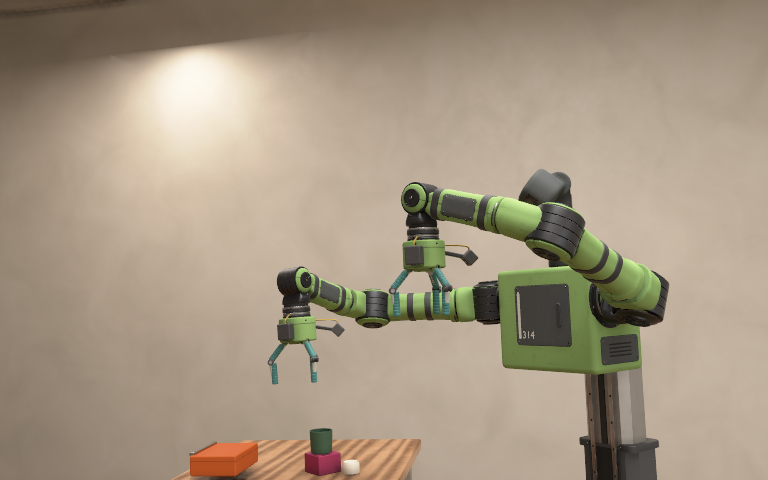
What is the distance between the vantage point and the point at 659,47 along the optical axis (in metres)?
3.695

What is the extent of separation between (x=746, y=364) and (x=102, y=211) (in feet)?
11.396

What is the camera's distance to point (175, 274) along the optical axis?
13.155 ft

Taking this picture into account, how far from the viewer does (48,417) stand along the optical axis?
4062mm

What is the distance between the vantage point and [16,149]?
422.4 centimetres

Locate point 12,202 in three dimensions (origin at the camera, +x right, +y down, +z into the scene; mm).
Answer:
(-2143, -216, 4201)

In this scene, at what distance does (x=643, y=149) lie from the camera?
12.034 ft

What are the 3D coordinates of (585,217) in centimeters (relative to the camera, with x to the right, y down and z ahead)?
(102.0, -11.4, 368.7)

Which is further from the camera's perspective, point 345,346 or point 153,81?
point 153,81

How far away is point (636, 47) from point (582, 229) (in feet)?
9.136

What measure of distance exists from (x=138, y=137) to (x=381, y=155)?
1.397 meters

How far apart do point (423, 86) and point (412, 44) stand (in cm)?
23.9

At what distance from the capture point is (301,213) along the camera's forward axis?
3.924 m

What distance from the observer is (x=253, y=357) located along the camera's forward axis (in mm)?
3903

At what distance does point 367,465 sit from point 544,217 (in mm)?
1011

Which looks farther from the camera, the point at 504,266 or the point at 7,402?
the point at 7,402

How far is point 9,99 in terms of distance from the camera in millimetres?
4256

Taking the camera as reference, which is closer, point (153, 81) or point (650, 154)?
point (650, 154)

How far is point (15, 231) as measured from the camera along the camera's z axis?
13.726ft

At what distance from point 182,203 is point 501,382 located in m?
1.976

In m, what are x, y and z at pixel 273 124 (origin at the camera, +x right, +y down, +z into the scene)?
(-0.605, -0.632, 3.988)
